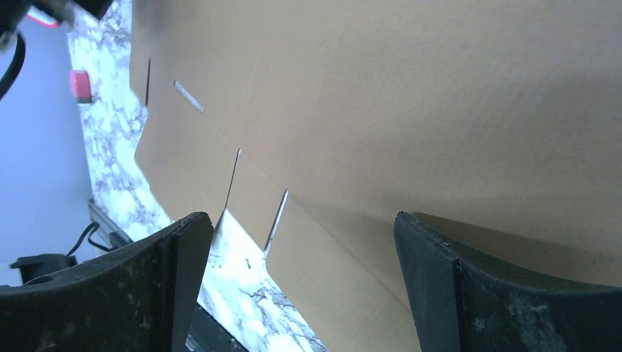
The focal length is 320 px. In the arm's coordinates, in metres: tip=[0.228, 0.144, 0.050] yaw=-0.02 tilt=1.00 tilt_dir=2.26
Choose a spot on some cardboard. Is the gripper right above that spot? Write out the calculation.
Cardboard: pixel (428, 106)
Spot straight below the gripper: (351, 203)
Offset right in the image ≈ 0.042 m
Offset up in the image ≈ 0.051 m
Image right, in the arm's axes = (cos(yaw), sin(yaw)) = (cos(-0.02), sin(-0.02)) = (1.000, -0.020)
Image up, in the arm's axes = (-sin(yaw), cos(yaw)) = (0.020, 1.000)
Move = offset right × image right + offset up × image up = 0.042 × (1.000, -0.020) + 0.051 × (0.020, 1.000) = (0.043, 0.050) m
Goal = tip + move = (0.228, 0.144) + (0.043, 0.050) = (0.271, 0.194) m
Distance to move = √(0.043² + 0.050²) = 0.066 m
Lined up (within 0.02 m)? 0.066 ≥ 0.02, so no
